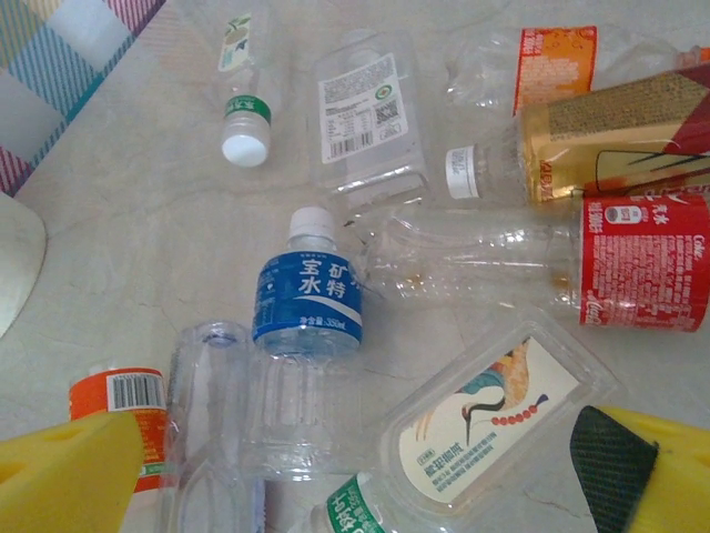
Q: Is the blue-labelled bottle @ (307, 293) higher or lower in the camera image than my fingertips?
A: Higher.
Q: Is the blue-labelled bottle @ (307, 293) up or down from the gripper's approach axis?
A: Down.
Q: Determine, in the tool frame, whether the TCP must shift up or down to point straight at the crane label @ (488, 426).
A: Down.
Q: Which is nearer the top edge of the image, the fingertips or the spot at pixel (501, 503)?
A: The fingertips.
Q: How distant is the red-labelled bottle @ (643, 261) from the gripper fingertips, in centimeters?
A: 15.1 cm.
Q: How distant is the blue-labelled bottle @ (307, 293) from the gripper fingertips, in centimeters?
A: 14.7 cm.
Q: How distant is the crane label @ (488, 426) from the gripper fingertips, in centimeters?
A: 10.2 cm.
